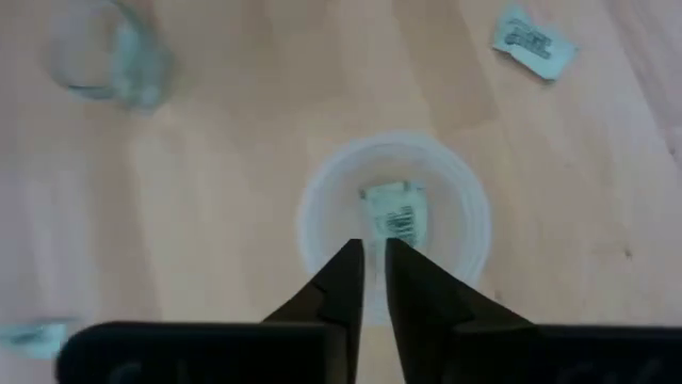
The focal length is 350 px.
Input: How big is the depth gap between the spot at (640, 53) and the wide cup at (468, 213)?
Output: around 38 millimeters
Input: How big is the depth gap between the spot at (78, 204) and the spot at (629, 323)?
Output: around 54 millimeters
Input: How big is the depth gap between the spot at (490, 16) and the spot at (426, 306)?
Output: around 182 millimeters
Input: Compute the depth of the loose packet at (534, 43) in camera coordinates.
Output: around 238 millimeters
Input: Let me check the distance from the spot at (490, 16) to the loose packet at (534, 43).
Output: around 36 millimeters
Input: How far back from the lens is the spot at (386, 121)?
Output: around 247 millimeters
